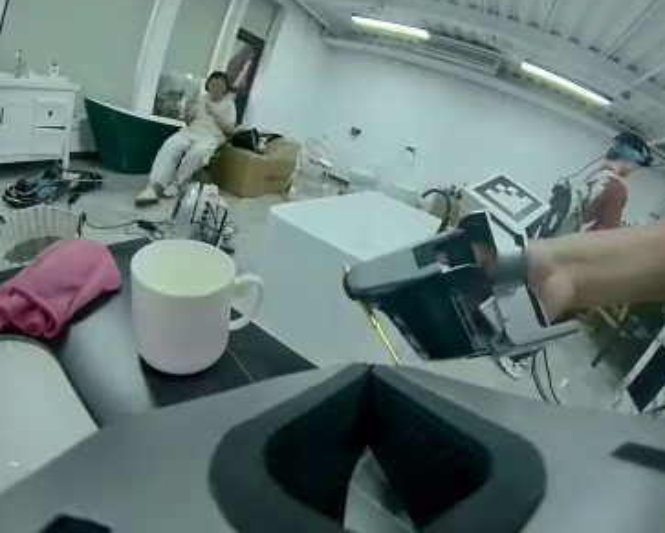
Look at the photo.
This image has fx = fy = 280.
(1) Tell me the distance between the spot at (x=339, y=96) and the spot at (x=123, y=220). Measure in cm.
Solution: Around 417 centimetres.
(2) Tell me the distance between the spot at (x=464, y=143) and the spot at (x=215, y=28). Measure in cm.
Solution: Around 396 centimetres.
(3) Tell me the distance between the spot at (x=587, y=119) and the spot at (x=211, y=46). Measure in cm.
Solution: Around 529 centimetres.
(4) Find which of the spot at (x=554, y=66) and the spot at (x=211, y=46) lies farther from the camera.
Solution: The spot at (x=211, y=46).
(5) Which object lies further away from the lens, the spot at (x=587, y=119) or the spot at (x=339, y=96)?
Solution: The spot at (x=339, y=96).
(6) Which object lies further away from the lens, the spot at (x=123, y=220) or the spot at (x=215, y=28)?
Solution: The spot at (x=215, y=28).
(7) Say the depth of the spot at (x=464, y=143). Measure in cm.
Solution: Around 378 centimetres.
